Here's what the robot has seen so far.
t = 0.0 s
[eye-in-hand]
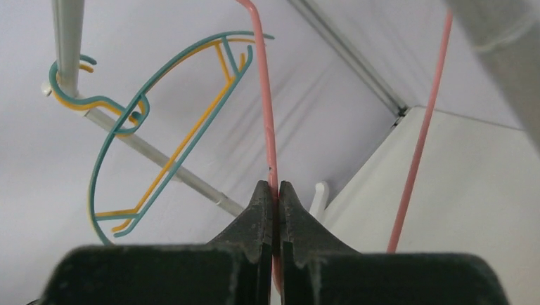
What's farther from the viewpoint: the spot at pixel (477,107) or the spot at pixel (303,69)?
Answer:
spot at pixel (303,69)
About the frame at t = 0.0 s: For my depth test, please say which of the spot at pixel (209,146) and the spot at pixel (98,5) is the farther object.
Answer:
spot at pixel (209,146)
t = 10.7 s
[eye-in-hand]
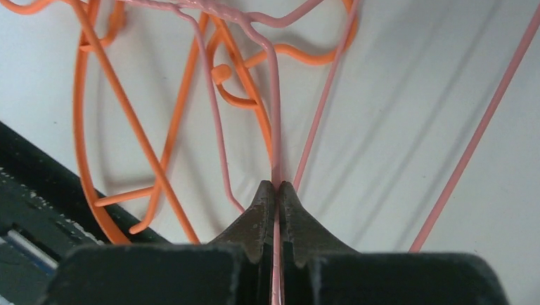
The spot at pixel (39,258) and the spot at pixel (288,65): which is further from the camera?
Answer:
spot at pixel (39,258)
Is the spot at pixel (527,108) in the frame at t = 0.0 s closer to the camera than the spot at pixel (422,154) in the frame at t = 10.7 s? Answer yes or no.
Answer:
yes
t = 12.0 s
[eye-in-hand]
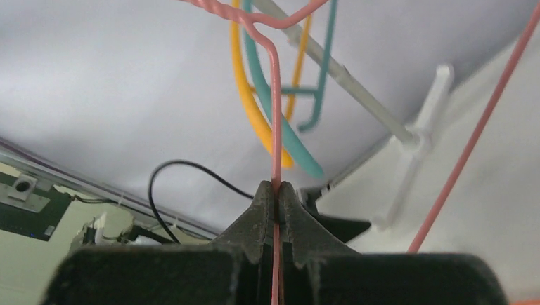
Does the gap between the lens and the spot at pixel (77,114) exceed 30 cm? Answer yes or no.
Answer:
yes
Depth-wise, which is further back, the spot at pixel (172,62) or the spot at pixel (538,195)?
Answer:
spot at pixel (172,62)
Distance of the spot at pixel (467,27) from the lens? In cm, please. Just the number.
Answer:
58.8
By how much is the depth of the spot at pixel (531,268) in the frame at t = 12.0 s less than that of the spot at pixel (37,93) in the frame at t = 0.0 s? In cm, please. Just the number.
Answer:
21.6
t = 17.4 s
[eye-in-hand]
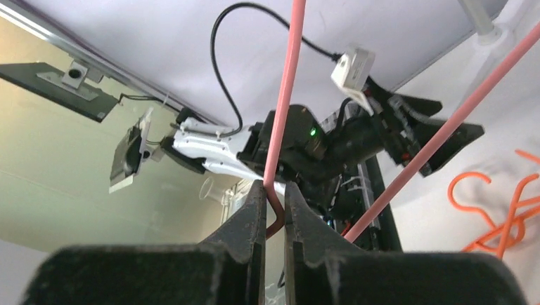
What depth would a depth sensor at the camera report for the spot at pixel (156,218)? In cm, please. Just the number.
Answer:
163.0
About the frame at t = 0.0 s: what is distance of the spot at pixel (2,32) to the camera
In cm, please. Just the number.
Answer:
54.3
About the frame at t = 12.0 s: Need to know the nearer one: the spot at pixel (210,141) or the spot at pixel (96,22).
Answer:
spot at pixel (96,22)
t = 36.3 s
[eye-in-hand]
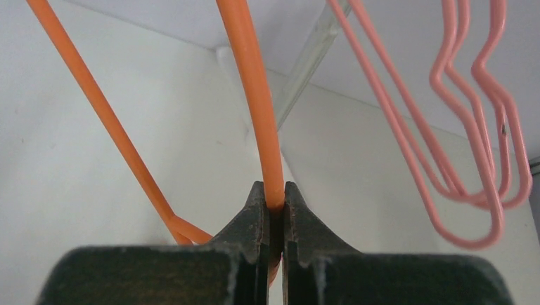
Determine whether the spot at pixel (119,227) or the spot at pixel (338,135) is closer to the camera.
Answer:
spot at pixel (119,227)
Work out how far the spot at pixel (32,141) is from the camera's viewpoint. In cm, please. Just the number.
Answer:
41.0
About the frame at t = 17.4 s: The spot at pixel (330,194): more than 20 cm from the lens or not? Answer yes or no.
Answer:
yes
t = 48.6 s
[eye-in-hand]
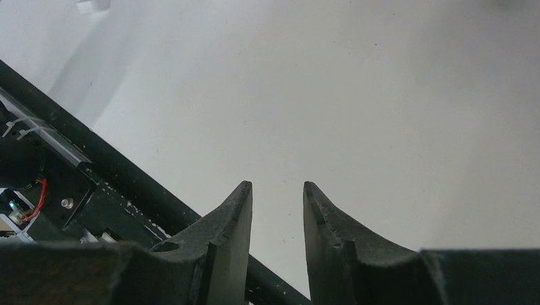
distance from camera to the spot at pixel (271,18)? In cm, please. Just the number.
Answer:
38.2
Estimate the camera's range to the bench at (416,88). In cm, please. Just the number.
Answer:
33.1
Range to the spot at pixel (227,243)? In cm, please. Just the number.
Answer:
7.7
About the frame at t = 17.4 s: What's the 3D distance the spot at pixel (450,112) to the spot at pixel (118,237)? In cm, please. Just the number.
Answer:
176.7
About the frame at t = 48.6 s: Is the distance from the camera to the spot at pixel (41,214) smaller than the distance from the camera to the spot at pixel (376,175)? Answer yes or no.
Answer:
no
